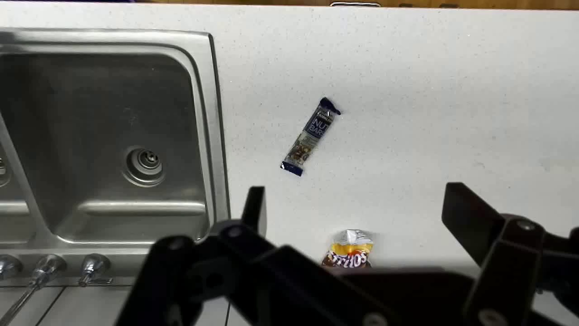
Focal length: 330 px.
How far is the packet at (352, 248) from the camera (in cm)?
74.2
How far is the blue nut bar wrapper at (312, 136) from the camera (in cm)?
66.8
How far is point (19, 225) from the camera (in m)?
0.791
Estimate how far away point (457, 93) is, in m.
0.613
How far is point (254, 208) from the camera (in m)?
0.136
